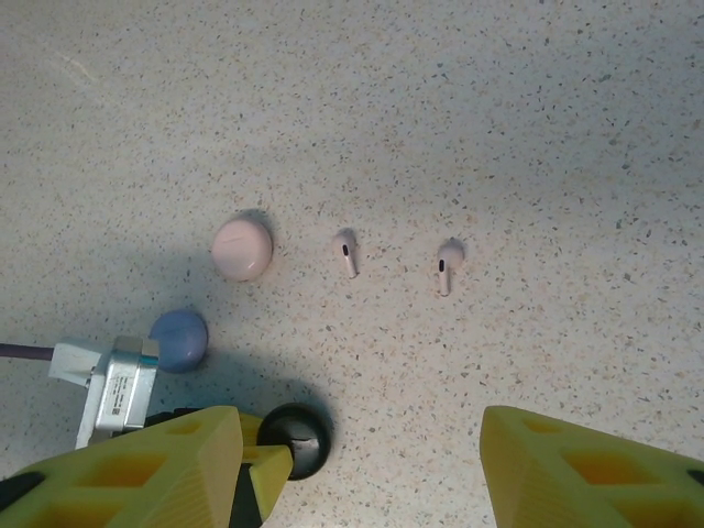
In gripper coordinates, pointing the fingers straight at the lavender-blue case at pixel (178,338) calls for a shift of 134 mm to the left and 119 mm down.
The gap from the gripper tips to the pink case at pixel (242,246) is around 247 mm.
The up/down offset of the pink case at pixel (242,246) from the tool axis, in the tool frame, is 55 mm down.
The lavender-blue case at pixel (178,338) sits 267 mm from the gripper's fingertips.
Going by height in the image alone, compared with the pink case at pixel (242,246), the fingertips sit lower.
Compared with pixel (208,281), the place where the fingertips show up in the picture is lower.
